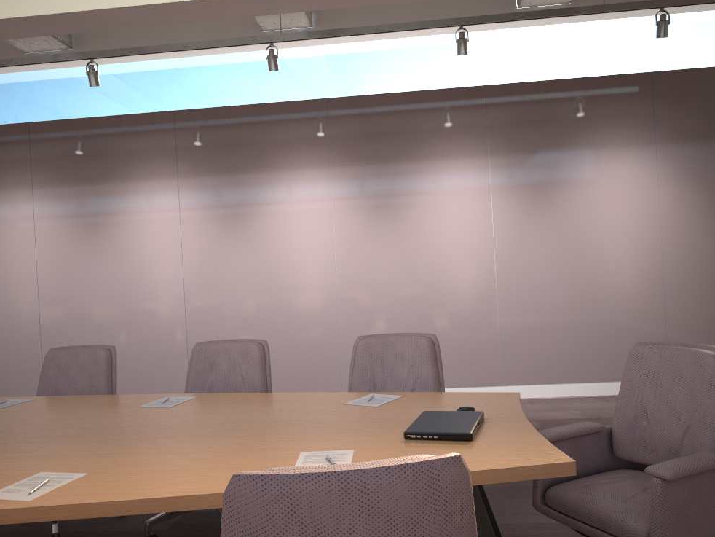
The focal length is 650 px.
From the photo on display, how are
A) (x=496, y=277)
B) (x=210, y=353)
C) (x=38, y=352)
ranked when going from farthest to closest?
1. (x=38, y=352)
2. (x=496, y=277)
3. (x=210, y=353)

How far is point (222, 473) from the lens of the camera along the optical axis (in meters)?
1.87

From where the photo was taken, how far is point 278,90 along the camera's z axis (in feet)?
22.3

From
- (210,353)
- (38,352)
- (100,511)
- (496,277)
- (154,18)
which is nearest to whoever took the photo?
(100,511)

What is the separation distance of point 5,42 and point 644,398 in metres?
6.96

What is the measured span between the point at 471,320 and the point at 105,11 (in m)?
4.07

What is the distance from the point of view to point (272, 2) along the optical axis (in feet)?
13.9

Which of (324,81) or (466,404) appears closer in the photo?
(466,404)

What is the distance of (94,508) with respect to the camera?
168cm

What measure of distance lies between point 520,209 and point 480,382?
5.65ft

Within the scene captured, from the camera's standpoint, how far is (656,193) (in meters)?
6.10

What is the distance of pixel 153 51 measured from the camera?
5.24 meters

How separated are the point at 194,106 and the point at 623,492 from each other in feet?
19.1

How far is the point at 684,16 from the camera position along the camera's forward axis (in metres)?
6.39

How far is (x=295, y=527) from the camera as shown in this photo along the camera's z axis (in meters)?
1.20

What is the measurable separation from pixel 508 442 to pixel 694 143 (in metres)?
5.15

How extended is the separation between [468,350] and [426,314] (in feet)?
1.77

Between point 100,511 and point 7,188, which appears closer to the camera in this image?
point 100,511

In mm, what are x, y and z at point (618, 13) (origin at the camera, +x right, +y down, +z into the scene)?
(2548, -2487, 6311)

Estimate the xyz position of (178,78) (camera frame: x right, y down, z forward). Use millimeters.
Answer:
(-1910, -2022, 6886)

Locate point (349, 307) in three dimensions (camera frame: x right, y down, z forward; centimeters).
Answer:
(-8, 39, 638)

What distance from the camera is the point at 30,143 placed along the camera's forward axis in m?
6.70
